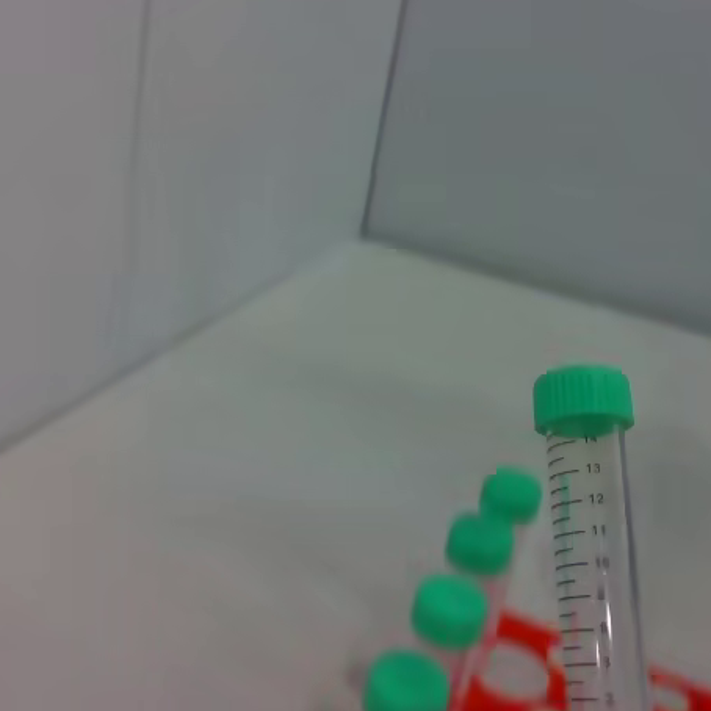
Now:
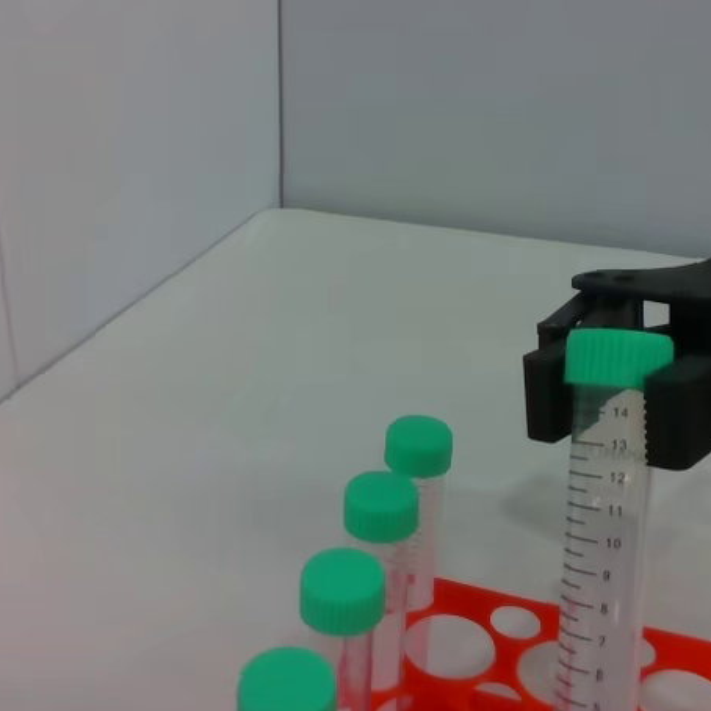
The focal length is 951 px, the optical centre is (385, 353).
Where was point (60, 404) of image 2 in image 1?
[161, 396]
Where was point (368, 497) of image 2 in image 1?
[470, 536]
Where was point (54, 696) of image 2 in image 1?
[154, 659]
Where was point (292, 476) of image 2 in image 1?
[364, 495]
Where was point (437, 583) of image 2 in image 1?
[503, 615]
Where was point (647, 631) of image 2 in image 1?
[681, 685]
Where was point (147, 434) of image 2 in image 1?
[238, 436]
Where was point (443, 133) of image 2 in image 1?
[527, 189]
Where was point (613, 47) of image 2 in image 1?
[699, 134]
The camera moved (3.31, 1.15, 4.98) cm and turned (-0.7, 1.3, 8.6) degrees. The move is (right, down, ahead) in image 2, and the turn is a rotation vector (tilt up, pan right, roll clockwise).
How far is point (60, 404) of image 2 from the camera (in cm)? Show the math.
In image 1: (161, 396)
Lens distortion: small
Without the rotation = (161, 396) rotated by (0.7, -1.3, -8.6) degrees = (146, 419)
Disparity in x = 146 - 60 = 86 px
Pixels from centre = 146 - 385 = -239 px
Depth = (focal length * move right - pixels from centre * move ahead) / disparity = (951 * 3.31 - (-239) * 4.98) / 86 = (3147.81 - (-1190.22)) / 86 = 4338.03 / 86 = 50.4 cm
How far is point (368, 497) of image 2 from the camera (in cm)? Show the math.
In image 1: (470, 536)
Lens distortion: small
Without the rotation = (470, 536) rotated by (0.7, -1.3, -8.6) degrees = (474, 511)
Disparity in x = 474 - 368 = 106 px
Pixels from centre = 474 - 385 = 89 px
Depth = (focal length * move right - pixels from centre * move ahead) / disparity = (951 * 3.31 - 89 * 4.98) / 106 = (3147.81 - 443.22) / 106 = 2704.59 / 106 = 25.5 cm
